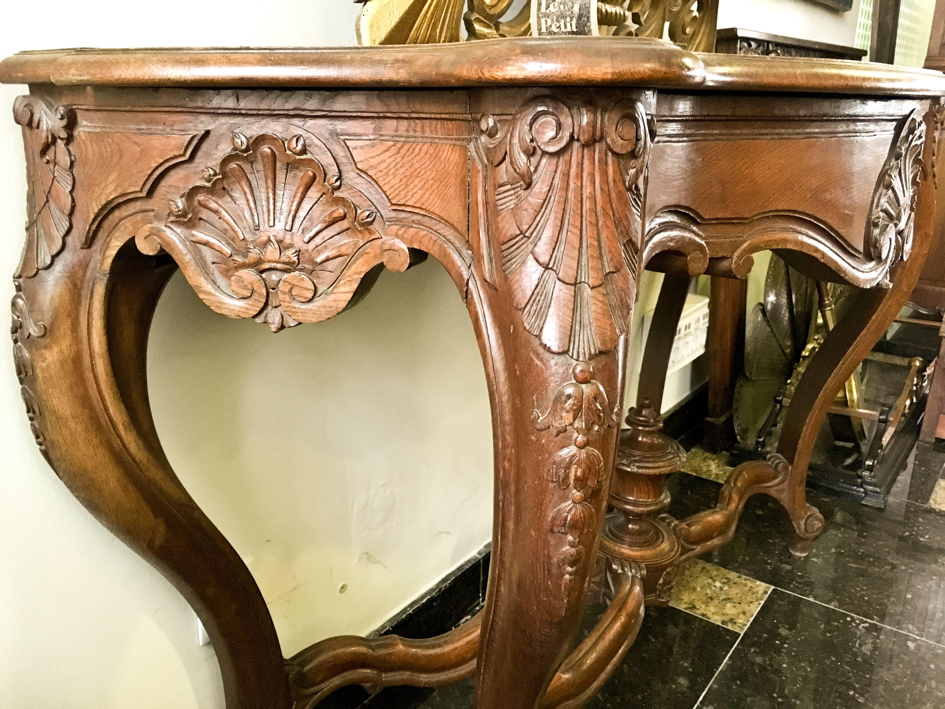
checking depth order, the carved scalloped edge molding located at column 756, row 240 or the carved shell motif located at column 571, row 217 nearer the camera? the carved shell motif
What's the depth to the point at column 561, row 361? 80.8 centimeters
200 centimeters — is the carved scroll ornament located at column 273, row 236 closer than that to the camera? yes
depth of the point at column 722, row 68 85.4 centimeters
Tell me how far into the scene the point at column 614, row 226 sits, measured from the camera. 80.5 centimeters
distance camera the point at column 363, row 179 87.1 centimeters
